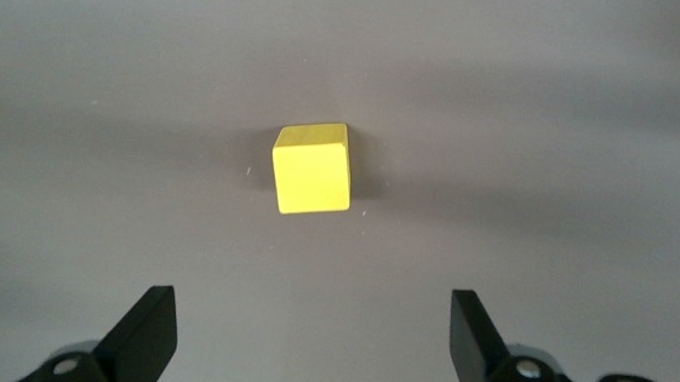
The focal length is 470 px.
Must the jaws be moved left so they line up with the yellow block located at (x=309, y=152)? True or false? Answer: True.
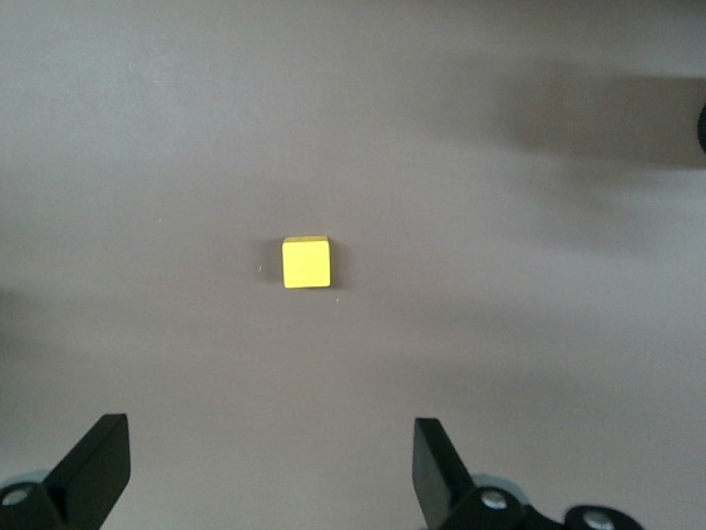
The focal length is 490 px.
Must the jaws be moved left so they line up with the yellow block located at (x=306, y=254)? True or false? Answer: False.
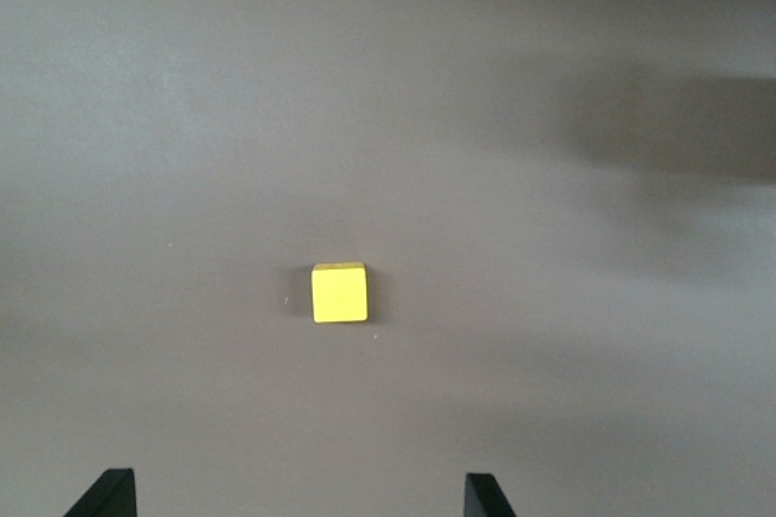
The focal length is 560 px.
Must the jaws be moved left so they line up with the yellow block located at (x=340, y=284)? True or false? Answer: False.
